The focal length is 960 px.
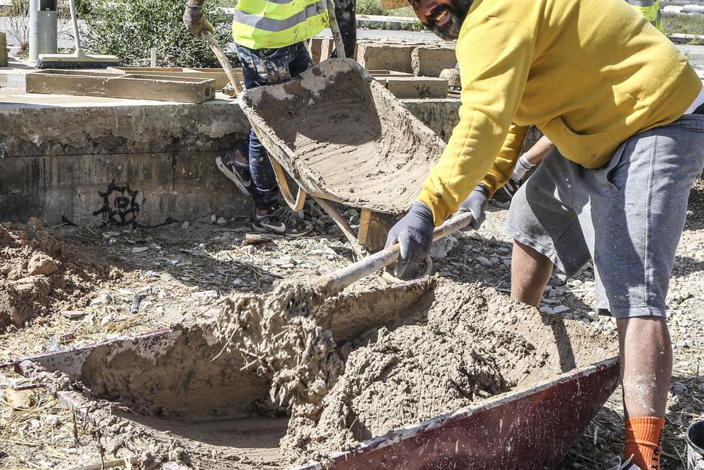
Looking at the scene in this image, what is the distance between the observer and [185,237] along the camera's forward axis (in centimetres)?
539

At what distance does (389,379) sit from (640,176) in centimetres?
98

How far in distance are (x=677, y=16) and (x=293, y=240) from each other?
43.2m

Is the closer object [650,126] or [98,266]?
[650,126]

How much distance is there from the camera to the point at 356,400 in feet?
9.67

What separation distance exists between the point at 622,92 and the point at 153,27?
632cm

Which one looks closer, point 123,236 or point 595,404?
point 595,404

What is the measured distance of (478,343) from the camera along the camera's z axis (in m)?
3.25

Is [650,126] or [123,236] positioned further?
[123,236]

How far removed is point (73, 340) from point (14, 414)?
611 mm

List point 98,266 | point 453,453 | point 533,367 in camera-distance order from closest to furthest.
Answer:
point 453,453, point 533,367, point 98,266

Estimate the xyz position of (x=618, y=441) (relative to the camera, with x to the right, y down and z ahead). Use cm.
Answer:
(92, 71, 340)

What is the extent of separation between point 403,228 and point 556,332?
86 centimetres

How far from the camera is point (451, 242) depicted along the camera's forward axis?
17.2 ft

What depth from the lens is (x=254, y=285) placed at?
4774mm

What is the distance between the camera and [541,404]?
2758 mm

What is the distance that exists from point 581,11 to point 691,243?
3.40 m

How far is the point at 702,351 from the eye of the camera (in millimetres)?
4265

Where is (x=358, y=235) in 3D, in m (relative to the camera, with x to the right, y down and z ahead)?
(0.03, 0.00, 4.40)

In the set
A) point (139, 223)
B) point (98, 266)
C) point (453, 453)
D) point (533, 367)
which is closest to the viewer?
point (453, 453)

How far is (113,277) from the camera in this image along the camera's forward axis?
4587mm

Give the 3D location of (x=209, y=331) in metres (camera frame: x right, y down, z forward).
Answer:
(-0.45, 0.30, 3.02)

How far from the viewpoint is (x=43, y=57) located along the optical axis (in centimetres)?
659
